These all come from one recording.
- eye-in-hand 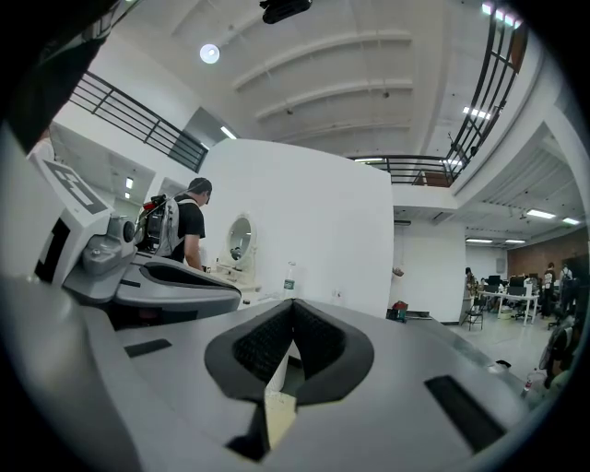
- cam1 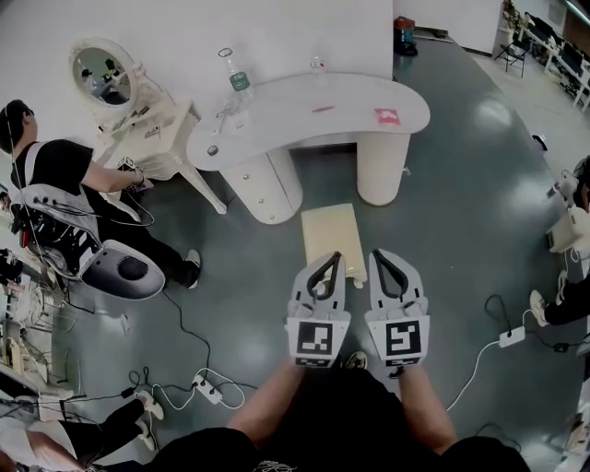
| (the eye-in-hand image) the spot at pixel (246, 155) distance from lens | 220 centimetres |
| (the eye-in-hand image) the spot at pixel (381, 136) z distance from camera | 410 centimetres |
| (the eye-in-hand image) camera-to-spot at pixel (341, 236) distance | 123 centimetres |
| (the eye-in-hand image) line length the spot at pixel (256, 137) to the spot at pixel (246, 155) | 401 centimetres |
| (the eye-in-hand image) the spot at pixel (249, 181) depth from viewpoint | 196 centimetres |
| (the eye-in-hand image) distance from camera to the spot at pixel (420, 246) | 286 centimetres |
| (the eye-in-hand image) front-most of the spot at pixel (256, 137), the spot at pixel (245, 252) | The spot at pixel (245, 252) |
